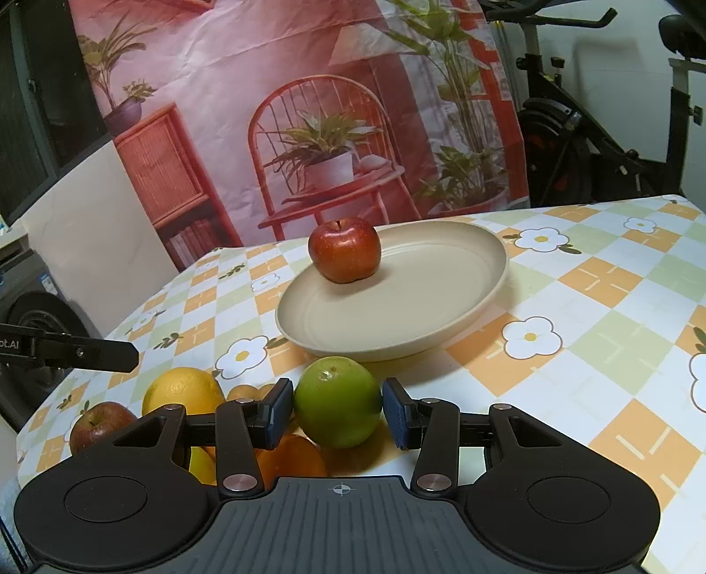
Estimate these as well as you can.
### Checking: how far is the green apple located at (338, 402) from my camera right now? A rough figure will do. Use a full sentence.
From the lens, the green apple located at (338, 402) is about 131 mm away.

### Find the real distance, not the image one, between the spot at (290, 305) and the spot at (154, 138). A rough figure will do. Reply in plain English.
Straight-line distance, the spot at (290, 305) to the spot at (154, 138): 757 mm.

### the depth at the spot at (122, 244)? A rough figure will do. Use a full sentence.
The spot at (122, 244) lies at roughly 1056 mm from the camera.

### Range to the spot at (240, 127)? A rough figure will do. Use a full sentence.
Looking through the camera, the spot at (240, 127) is about 755 mm away.

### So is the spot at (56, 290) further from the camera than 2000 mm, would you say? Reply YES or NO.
NO

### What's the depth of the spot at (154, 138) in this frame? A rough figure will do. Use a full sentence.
The distance from the camera to the spot at (154, 138) is 697 mm.

